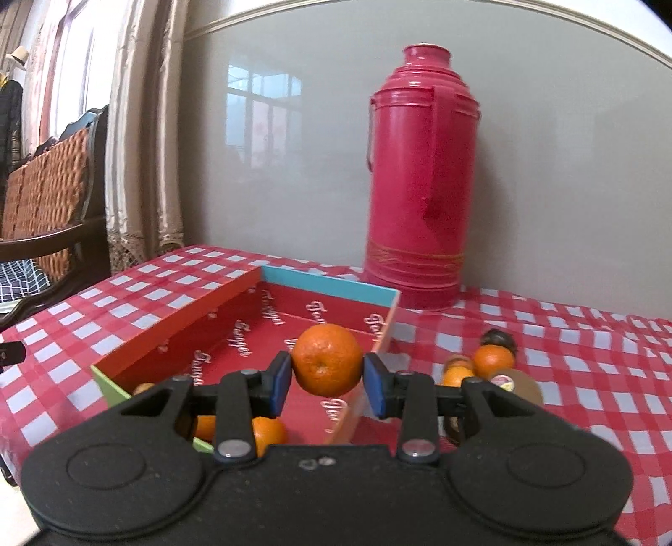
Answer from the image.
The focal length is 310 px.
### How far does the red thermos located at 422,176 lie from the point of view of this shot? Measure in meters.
I'd estimate 0.342 meters.

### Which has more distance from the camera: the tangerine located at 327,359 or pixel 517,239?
I think pixel 517,239.

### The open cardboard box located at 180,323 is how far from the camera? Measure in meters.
Roughly 0.256 meters from the viewpoint.

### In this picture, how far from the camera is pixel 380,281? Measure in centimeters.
I'd estimate 41.8 centimeters.

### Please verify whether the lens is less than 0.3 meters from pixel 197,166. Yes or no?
no

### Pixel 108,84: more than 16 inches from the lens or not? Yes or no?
yes

